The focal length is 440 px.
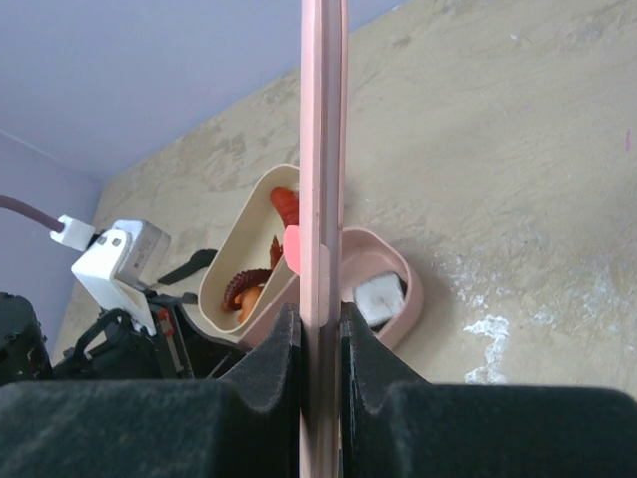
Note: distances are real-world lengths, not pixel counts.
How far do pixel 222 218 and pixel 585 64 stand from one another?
17.46 inches

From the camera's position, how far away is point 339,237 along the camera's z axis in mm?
120

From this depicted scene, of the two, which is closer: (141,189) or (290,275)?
(290,275)

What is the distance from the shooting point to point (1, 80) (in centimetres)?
69.7

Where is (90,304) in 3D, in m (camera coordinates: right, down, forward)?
(-0.394, 0.113, 0.753)

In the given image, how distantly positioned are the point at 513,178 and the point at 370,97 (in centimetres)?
21.3

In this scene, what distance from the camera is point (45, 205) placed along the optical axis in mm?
844

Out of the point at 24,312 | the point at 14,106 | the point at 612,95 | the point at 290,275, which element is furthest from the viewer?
the point at 14,106

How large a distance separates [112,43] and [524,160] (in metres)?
0.572

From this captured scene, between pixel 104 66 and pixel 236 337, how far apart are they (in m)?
0.478

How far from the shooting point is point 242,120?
0.665 m

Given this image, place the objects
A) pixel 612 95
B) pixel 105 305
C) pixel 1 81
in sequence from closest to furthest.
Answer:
pixel 105 305 < pixel 612 95 < pixel 1 81

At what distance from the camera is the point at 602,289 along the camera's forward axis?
0.933 feet

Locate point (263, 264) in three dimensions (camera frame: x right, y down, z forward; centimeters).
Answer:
(-6.3, 2.9, 50.2)

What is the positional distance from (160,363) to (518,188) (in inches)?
11.92

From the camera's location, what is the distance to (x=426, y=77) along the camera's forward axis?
1.511ft

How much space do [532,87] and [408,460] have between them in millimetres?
418

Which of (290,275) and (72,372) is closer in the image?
(72,372)

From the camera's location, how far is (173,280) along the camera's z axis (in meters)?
0.581

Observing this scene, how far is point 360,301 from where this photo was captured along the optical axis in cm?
36.6

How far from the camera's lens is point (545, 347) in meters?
0.292

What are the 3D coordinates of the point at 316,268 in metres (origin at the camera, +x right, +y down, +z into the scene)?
(-0.001, 0.008, 0.117)

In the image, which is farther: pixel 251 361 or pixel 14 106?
pixel 14 106
